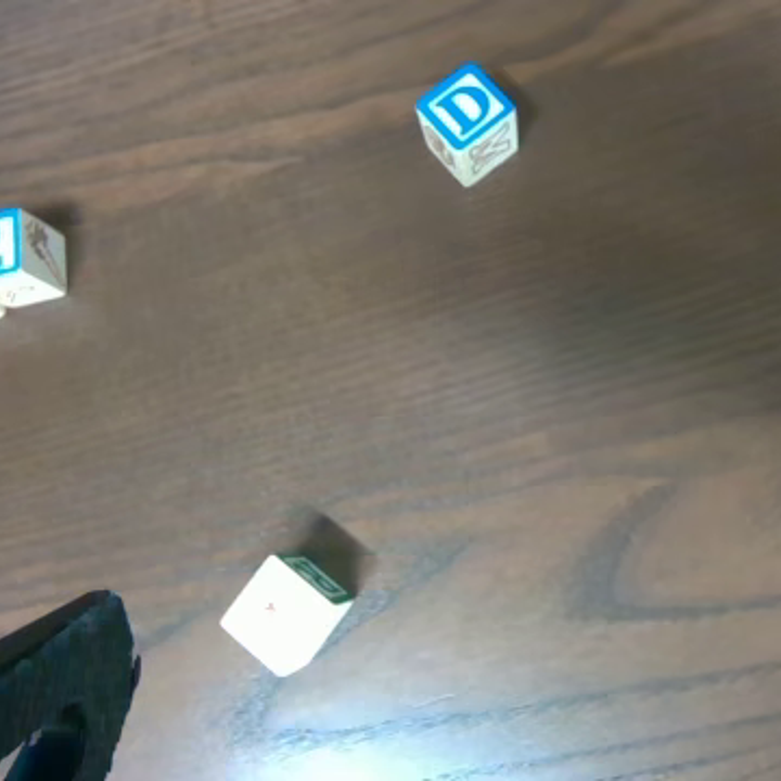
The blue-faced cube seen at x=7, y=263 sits 284 millimeters from the camera.
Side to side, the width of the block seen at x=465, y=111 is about 34 millimeters.
